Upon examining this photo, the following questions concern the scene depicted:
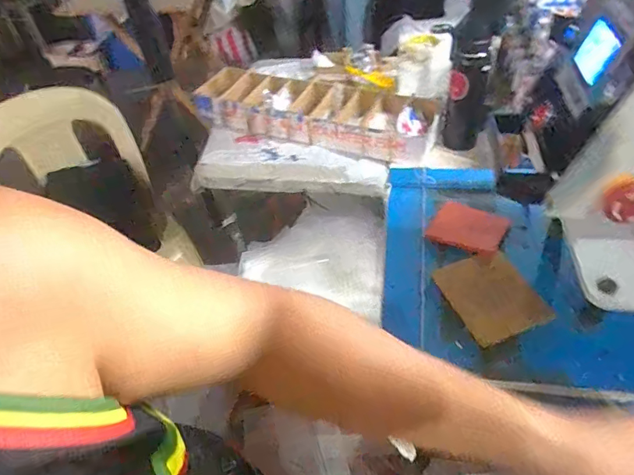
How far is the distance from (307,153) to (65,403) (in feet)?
3.23

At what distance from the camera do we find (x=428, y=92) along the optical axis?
48.03 inches

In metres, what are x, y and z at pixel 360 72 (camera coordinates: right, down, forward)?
(0.122, -0.467, 1.290)

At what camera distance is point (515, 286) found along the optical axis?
0.54 meters

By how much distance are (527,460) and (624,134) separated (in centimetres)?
24.4

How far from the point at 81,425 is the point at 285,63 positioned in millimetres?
1502

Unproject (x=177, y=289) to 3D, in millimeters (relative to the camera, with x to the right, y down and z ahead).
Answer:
(-91, 34, 299)

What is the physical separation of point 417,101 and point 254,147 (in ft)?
1.38

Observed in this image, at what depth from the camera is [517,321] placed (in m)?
0.52

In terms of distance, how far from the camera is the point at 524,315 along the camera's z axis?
519mm

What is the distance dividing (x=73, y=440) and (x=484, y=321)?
451 millimetres

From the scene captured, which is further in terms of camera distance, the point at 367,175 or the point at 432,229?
the point at 367,175

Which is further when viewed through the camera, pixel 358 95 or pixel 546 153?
pixel 358 95

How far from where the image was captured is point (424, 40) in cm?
126.3

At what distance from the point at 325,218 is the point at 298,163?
0.36m

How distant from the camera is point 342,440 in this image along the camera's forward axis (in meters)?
1.35

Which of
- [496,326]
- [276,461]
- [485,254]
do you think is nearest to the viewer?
[496,326]

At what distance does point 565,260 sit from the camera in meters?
0.56

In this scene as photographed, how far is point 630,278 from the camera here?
0.48 metres

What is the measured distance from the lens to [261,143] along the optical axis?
1167 mm

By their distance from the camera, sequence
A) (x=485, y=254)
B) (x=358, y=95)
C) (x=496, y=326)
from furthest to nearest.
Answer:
(x=358, y=95) > (x=485, y=254) > (x=496, y=326)

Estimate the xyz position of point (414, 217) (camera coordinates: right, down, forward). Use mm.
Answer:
(138, -28, 648)

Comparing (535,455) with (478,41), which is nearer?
(535,455)
